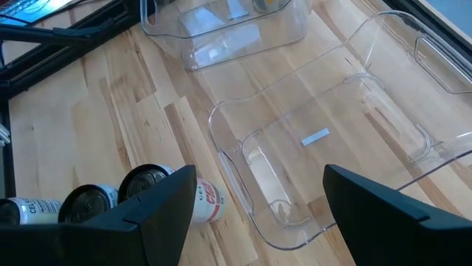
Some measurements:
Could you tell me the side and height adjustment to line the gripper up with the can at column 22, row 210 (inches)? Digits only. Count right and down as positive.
[-8.8, +3.8]
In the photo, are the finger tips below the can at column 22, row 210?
no
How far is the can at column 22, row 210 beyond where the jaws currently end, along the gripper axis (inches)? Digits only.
3.7
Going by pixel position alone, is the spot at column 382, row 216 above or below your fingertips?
below
